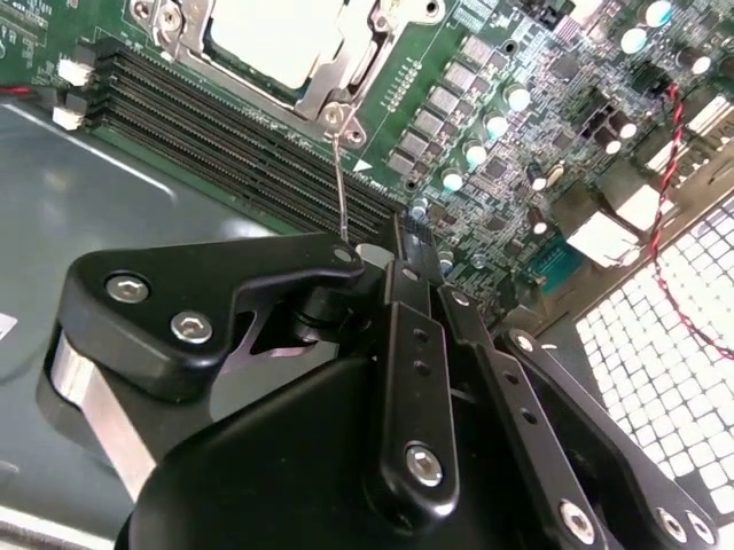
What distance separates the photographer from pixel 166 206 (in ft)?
0.663

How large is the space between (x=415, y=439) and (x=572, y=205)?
15.3cm

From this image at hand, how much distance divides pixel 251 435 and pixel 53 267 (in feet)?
0.426

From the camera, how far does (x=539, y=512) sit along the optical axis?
0.210 ft

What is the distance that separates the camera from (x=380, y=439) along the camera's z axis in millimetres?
66

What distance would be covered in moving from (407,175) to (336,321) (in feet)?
0.347

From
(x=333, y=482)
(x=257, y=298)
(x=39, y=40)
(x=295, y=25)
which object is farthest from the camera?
(x=39, y=40)

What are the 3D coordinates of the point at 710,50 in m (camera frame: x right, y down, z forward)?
(0.122, -0.079, 0.159)

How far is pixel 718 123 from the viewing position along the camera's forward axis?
0.160 metres

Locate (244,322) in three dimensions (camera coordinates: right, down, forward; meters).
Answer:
(-0.026, 0.011, 0.098)

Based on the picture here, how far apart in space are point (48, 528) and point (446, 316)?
0.108 m

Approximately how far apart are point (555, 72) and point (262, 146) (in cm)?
12.1

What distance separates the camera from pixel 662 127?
17.4cm

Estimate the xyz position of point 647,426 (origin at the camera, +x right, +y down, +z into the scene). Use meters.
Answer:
(0.089, 0.049, 0.142)

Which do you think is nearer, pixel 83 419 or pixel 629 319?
pixel 83 419

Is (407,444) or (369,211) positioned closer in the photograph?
(407,444)

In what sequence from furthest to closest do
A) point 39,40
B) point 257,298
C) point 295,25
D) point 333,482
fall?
point 39,40 > point 295,25 > point 257,298 > point 333,482

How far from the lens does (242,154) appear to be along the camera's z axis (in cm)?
20.0

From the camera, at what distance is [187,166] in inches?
8.15

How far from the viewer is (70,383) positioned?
7.5cm

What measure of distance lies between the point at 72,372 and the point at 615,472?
100 mm

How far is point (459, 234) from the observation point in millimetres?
215

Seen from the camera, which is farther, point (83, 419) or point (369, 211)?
point (369, 211)
